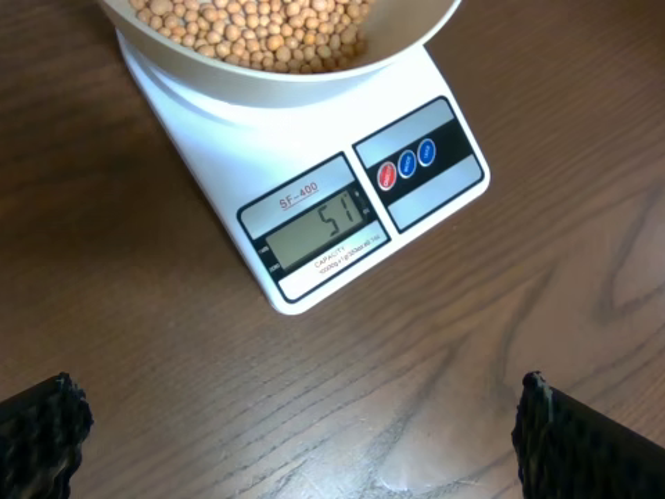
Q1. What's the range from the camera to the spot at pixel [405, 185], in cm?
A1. 25.4 cm

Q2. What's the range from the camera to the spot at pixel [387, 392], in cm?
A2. 24.8 cm

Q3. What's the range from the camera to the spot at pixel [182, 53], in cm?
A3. 13.2 cm

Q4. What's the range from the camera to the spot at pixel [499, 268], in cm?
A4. 28.3 cm

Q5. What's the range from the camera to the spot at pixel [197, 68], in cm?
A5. 14.2 cm

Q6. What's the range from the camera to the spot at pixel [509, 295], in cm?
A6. 28.3 cm

